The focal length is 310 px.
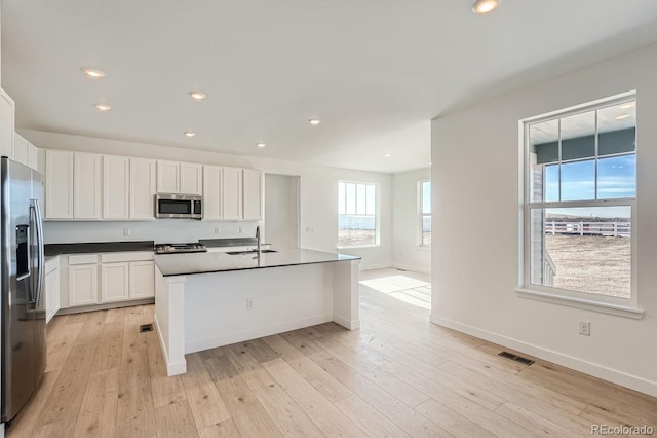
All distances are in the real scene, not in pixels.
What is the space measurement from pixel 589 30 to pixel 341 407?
3.05m

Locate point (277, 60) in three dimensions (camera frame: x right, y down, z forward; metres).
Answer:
(-0.40, -1.25, 2.46)

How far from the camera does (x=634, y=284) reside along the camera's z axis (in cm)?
239

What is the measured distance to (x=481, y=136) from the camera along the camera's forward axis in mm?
3359

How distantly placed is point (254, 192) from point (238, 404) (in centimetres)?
406

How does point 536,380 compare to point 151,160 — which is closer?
point 536,380

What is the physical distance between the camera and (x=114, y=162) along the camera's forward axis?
4578 millimetres

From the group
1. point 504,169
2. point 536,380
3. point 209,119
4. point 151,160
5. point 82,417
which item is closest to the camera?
point 82,417

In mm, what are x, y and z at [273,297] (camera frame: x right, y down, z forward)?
(-622, 890, 3531)

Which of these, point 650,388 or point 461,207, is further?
point 461,207

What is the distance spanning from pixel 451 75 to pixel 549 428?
268 cm

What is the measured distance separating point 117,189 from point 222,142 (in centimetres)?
167

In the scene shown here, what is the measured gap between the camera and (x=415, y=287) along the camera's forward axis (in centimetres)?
588

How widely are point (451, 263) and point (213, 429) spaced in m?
2.90

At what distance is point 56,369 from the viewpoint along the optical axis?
2688 mm

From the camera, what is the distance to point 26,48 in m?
2.23

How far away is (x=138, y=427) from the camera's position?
196cm

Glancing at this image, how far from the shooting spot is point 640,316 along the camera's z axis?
232 centimetres

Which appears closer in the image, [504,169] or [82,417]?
[82,417]

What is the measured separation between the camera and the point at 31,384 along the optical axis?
2.20 metres

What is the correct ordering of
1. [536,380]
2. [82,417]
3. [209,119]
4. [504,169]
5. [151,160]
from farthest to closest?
[151,160] → [209,119] → [504,169] → [536,380] → [82,417]

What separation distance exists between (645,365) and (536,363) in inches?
28.0

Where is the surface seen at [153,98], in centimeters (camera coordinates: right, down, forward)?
(-178, -123, 318)
